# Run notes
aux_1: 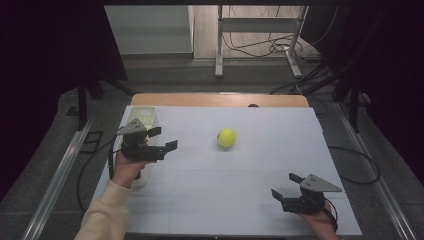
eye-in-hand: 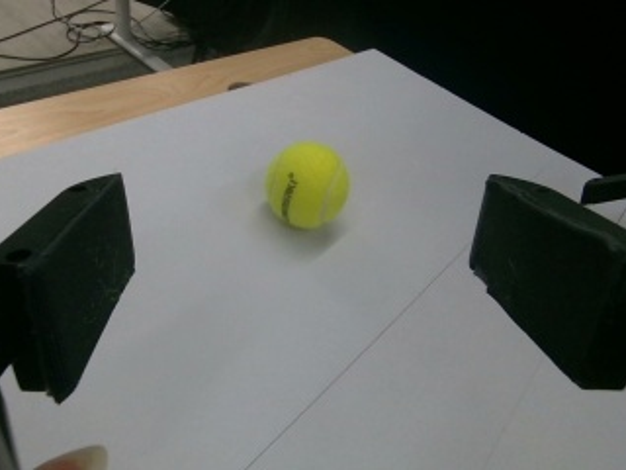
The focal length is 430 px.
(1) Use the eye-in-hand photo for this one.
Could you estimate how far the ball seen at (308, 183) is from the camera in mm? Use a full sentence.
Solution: Relative to the camera, the ball seen at (308, 183) sits at a depth of 309 millimeters.
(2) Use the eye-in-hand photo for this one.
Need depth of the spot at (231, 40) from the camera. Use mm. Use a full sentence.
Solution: The spot at (231, 40) has a depth from the camera of 1876 millimeters.
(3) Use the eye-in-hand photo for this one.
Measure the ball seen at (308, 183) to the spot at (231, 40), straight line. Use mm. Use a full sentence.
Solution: The distance of the ball seen at (308, 183) from the spot at (231, 40) is about 1814 millimeters.
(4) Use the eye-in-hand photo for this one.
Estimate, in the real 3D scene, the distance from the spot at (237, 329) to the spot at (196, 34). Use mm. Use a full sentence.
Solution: The real-world distance between the spot at (237, 329) and the spot at (196, 34) is approximately 2152 millimeters.
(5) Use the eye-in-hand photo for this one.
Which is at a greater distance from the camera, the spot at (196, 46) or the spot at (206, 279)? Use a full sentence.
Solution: Of the spot at (196, 46) and the spot at (206, 279), the one sitting further away is the spot at (196, 46).
